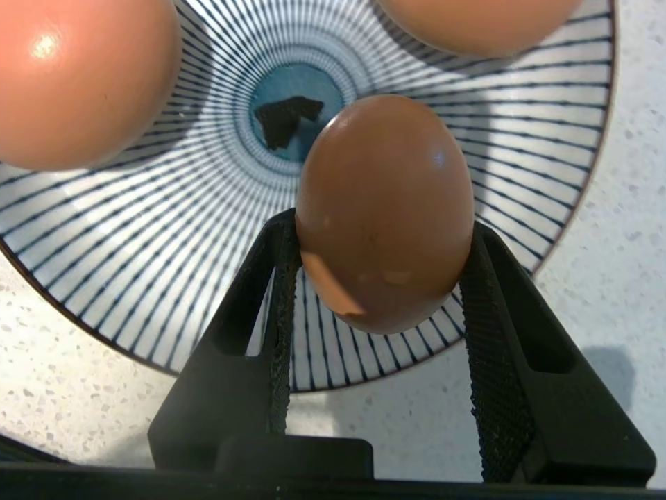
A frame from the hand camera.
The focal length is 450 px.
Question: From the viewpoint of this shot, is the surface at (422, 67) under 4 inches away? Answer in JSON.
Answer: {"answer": false}

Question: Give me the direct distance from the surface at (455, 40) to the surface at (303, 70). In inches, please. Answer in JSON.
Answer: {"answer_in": 2}

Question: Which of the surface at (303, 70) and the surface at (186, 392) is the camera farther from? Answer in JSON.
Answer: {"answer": "surface at (303, 70)"}

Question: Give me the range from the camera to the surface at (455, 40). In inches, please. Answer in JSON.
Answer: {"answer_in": 4}

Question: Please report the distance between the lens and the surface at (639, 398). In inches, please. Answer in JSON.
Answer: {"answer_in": 9}

